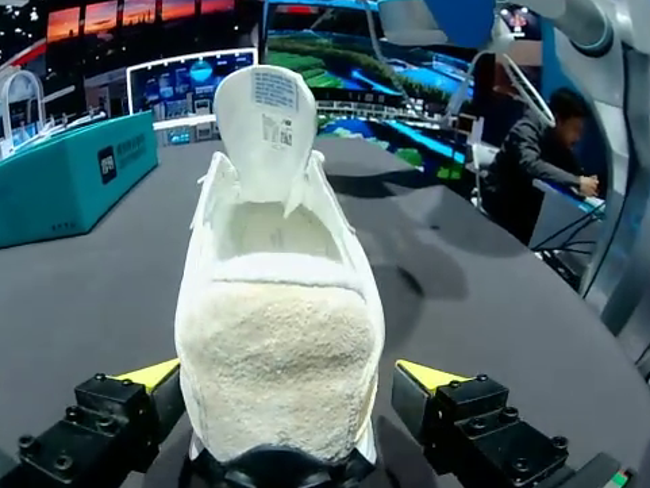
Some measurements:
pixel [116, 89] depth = 12.3 ft
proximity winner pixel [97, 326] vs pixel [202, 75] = pixel [97, 326]
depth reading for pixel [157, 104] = 13.9 ft
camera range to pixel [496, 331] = 0.6 ft
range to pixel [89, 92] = 11.5 ft
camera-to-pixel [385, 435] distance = 0.4 ft
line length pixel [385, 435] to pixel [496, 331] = 0.4 ft
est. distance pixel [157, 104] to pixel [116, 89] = 3.2 ft
